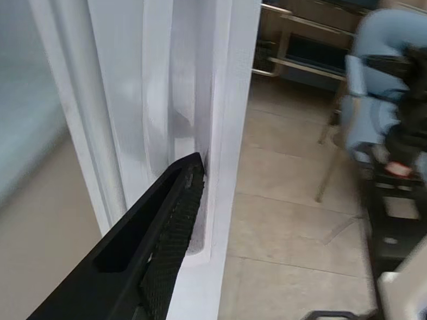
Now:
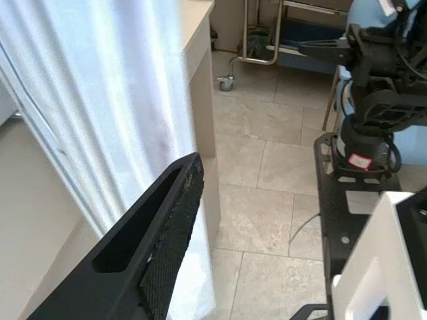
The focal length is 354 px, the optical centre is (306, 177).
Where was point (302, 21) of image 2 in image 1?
[303, 37]
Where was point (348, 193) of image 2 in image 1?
[385, 198]
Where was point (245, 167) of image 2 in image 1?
[246, 174]
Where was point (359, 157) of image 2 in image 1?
[398, 165]
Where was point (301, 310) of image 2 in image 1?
[310, 316]
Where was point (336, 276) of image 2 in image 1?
[389, 274]
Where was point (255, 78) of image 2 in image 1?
[257, 89]
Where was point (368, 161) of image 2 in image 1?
[406, 169]
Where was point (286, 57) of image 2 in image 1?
[287, 71]
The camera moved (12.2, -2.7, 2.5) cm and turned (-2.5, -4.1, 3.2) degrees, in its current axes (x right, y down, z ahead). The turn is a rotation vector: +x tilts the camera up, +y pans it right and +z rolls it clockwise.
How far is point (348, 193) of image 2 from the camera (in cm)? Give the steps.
In image 1: (385, 198)
Lens distortion: small
With the camera's turn undone = (385, 198) rotated by (2.5, 4.1, -3.2) degrees = (413, 178)
Disparity in x = 413 − 348 = 65 px
Pixels from centre = 413 − 306 = 107 px
Depth = (focal length × move right − pixels from centre × move ahead) / disparity = (354 × 12.2 − 107 × 2.5) / 65 = (4318.8 − 267.5) / 65 = 4051.3 / 65 = 62.3 cm
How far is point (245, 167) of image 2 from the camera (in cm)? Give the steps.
In image 1: (246, 174)
Lens distortion: small
With the camera's turn undone = (246, 174) rotated by (2.5, 4.1, -3.2) degrees = (271, 161)
Disparity in x = 271 − 245 = 26 px
Pixels from centre = 271 − 306 = -35 px
Depth = (focal length × move right − pixels from centre × move ahead) / disparity = (354 × 12.2 − (-35) × 2.5) / 26 = (4318.8 − (-87.5)) / 26 = 4406.3 / 26 = 169.5 cm
